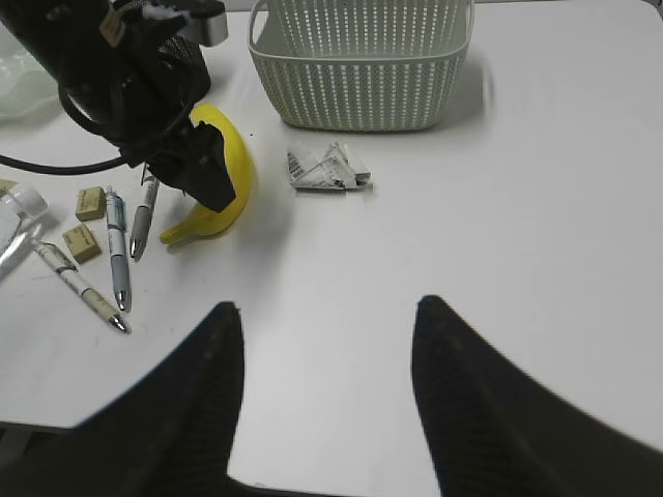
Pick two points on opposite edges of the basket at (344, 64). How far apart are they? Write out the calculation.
Real span: about 18.6 cm
Edge pixels: (255, 65), (461, 65)
Apparent span = 461 - 255 = 206 px
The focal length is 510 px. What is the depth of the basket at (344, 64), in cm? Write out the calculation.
Distance = focal length * real span / apparent span = 510 * 18.6 / 206 = 46.0 cm
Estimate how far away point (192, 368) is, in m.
0.087
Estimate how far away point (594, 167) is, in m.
0.454
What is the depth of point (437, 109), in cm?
48.2
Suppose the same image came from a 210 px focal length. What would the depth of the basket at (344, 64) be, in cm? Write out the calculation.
Distance = focal length * real span / apparent span = 210 * 18.6 / 206 = 19.0 cm
